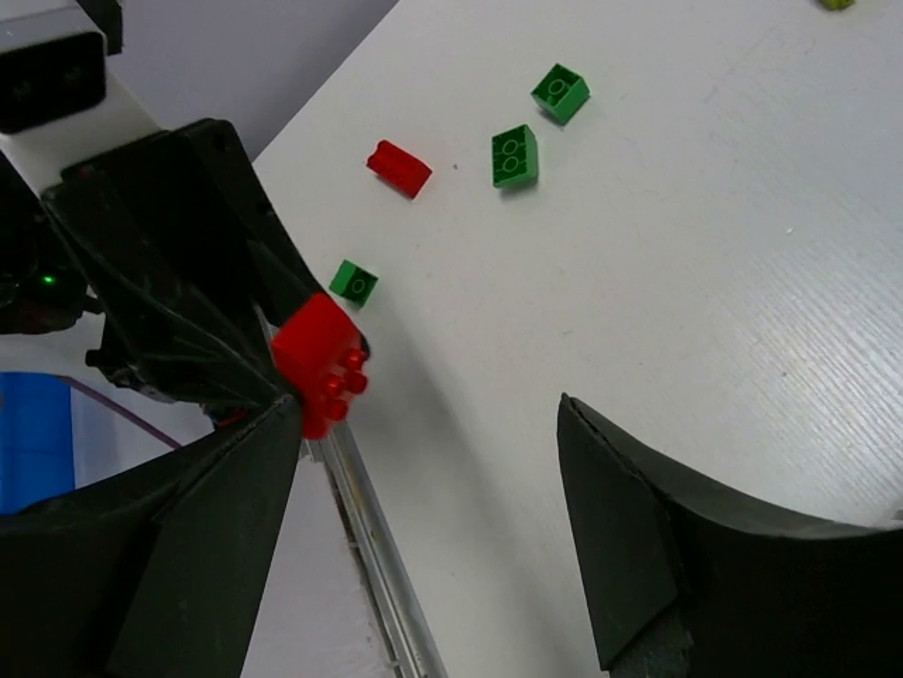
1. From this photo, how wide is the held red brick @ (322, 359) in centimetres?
3.3cm
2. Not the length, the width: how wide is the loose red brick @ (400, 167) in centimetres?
3.4cm
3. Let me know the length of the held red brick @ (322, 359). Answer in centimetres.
4.9cm
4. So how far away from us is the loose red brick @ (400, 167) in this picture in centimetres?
51.3cm
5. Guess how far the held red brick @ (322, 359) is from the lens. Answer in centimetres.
21.7cm
